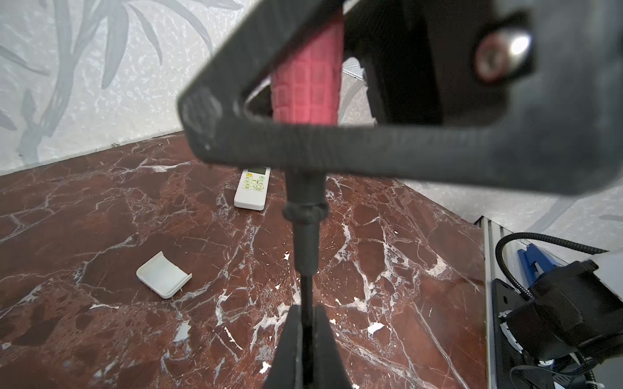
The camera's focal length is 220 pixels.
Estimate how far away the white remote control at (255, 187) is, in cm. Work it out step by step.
Physical size: about 5.4 cm
Edges: (238, 185), (266, 189)
Size in pixels = sqrt((266 - 238)^2 + (189 - 185)^2) = 28 px
Depth = focal length * physical size / size in pixels = 220 * 5.4 / 28 = 42.4 cm
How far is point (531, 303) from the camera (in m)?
0.306
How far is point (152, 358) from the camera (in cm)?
22.5
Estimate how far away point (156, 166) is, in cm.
42.2
